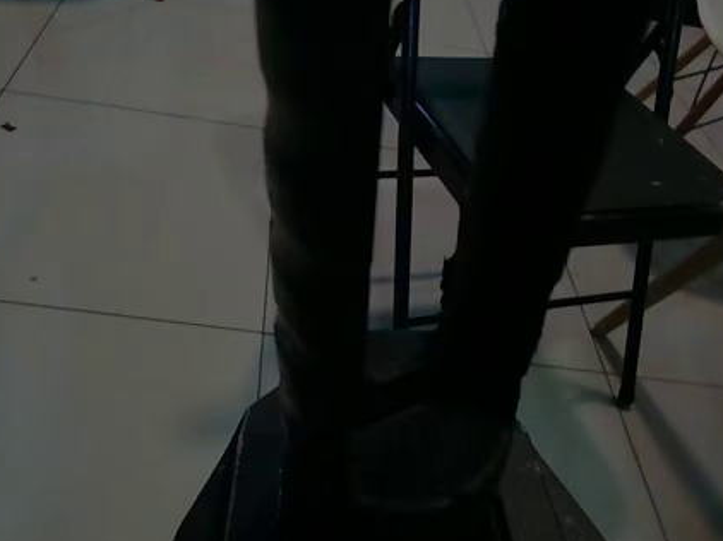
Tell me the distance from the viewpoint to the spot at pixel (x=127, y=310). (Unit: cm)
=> 99.2cm
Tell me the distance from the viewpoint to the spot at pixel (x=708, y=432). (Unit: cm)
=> 105.6cm
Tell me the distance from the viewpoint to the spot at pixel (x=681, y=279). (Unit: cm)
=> 104.9cm
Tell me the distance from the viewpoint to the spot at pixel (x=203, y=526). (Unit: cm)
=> 6.9cm
